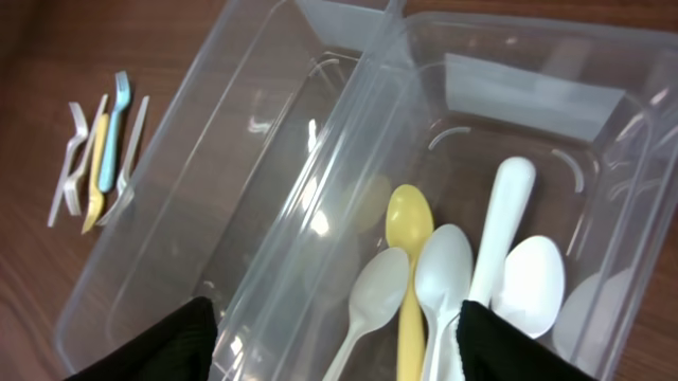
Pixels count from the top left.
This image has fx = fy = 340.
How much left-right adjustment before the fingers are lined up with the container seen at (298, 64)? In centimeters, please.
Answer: left: 3.6
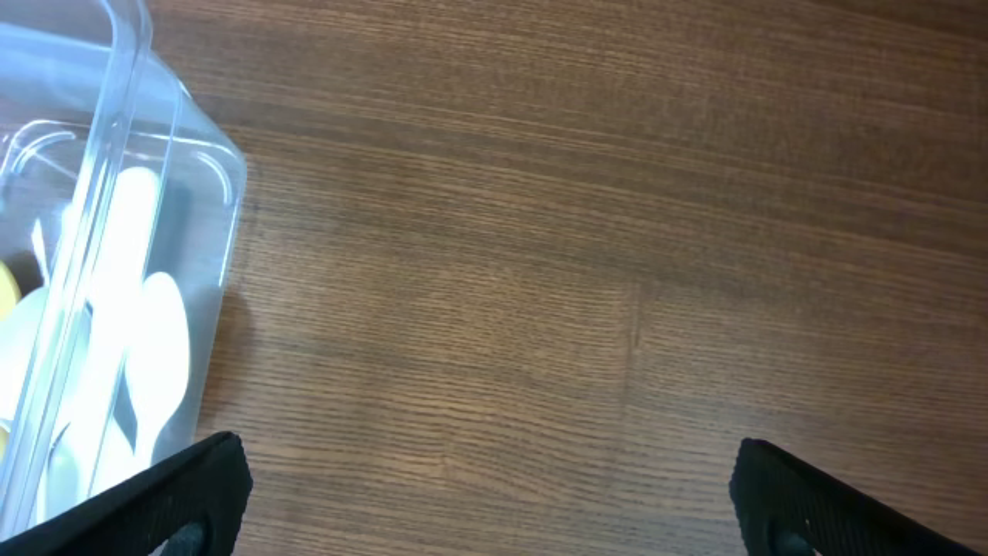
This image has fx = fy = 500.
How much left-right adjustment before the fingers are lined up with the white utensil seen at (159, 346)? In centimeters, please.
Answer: left: 13.2
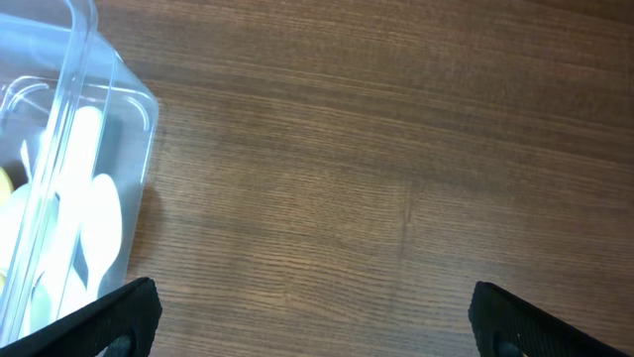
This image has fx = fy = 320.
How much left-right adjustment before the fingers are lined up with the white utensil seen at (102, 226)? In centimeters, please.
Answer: left: 13.2
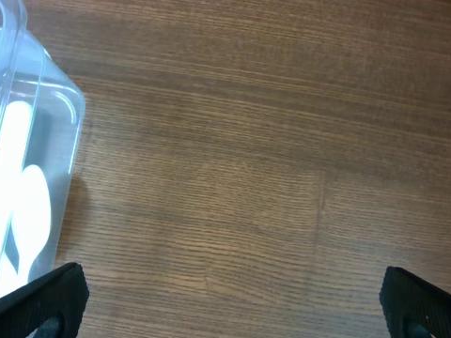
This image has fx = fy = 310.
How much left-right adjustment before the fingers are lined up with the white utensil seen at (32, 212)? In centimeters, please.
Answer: left: 13.2
